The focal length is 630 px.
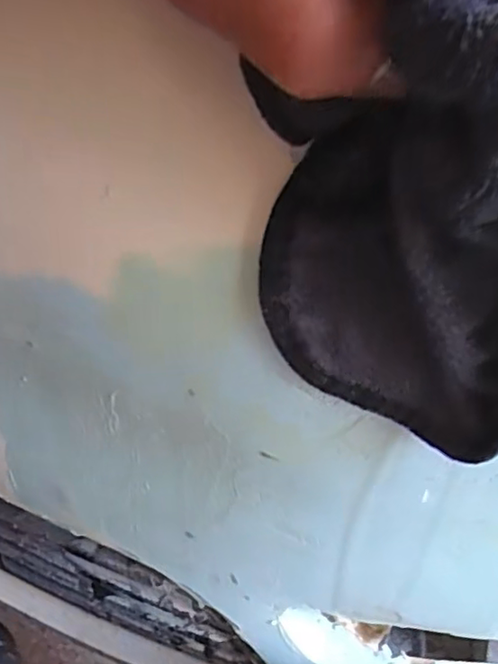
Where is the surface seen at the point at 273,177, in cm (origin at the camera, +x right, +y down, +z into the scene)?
(0.8, -4.5, 22.1)

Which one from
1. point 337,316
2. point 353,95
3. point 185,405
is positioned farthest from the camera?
point 185,405

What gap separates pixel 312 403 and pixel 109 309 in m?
0.088

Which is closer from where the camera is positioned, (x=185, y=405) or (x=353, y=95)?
(x=353, y=95)

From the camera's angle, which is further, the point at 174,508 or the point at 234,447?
the point at 174,508

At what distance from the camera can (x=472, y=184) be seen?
162 mm

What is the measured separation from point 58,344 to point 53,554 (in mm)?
206

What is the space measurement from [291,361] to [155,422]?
0.087m

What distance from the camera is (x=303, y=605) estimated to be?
345 millimetres

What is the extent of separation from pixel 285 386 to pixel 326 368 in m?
0.022

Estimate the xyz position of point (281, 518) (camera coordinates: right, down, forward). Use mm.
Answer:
(16, 95, 305)

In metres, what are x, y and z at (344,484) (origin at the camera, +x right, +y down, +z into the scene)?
(0.044, 0.071, 0.281)

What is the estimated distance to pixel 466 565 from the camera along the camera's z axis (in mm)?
295

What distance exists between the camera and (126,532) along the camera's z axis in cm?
35.0

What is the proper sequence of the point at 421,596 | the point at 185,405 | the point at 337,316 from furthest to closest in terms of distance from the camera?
the point at 421,596 → the point at 185,405 → the point at 337,316

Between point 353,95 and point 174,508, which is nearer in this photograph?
point 353,95

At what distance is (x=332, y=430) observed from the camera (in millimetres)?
263

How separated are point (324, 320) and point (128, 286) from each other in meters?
0.075

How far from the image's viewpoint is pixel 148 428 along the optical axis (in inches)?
11.90

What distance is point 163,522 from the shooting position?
336mm

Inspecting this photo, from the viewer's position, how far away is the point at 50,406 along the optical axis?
32.3cm

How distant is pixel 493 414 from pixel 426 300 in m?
0.063

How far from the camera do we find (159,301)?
9.67 inches
